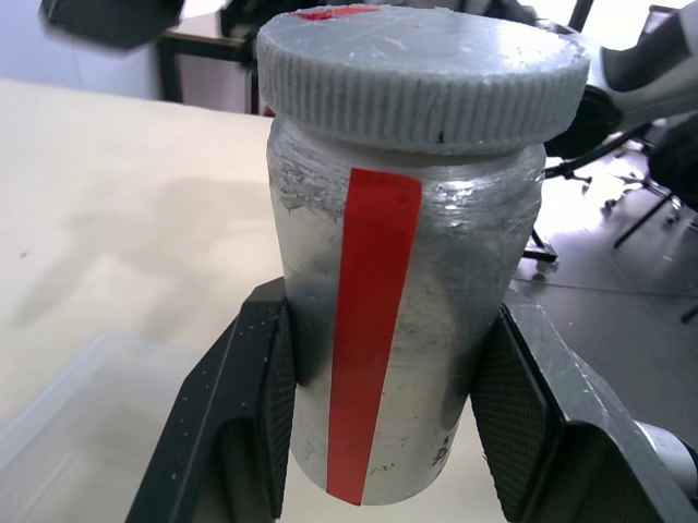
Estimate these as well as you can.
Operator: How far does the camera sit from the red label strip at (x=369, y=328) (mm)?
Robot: Close to 68 mm.
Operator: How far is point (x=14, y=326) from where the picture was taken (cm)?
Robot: Approximately 27.2 cm.
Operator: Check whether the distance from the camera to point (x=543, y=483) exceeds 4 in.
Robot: no
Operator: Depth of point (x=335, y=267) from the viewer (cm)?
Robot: It's roughly 6.4 cm from the lens.
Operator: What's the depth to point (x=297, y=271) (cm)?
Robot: 7.1 cm or so.
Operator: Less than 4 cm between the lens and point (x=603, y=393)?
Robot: no
